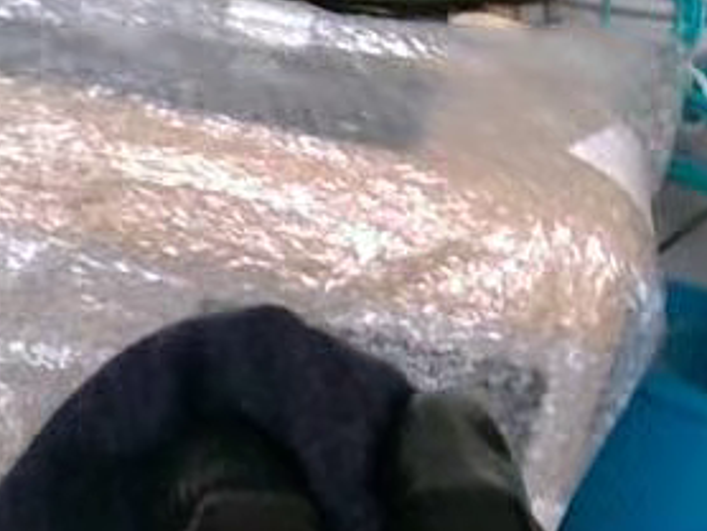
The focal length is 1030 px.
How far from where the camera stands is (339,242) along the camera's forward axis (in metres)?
0.374

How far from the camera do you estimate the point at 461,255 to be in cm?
37.4

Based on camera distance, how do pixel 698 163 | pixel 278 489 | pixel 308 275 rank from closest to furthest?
1. pixel 278 489
2. pixel 308 275
3. pixel 698 163

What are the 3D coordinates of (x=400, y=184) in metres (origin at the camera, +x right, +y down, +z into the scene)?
(0.016, -0.028, 0.375)

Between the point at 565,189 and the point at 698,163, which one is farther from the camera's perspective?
the point at 698,163

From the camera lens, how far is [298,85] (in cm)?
39.9

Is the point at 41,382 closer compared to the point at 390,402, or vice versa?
the point at 390,402

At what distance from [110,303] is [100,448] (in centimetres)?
30.0

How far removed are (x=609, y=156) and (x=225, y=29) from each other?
155 mm

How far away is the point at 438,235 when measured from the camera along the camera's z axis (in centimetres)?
37.4

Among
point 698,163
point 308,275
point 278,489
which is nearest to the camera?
point 278,489

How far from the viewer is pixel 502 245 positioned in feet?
1.227

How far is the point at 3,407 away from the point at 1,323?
1.34 inches

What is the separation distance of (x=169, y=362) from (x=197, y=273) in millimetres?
290

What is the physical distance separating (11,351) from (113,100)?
0.104 metres

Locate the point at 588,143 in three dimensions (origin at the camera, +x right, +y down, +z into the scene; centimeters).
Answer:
(8.7, -4.4, 40.6)

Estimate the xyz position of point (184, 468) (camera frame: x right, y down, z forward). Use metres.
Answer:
(-0.014, 0.016, 0.082)

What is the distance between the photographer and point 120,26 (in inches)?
16.17

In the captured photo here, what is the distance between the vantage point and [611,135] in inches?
16.32

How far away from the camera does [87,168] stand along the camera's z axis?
1.237 feet

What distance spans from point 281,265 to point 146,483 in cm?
28.8

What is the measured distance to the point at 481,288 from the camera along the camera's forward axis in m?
0.375
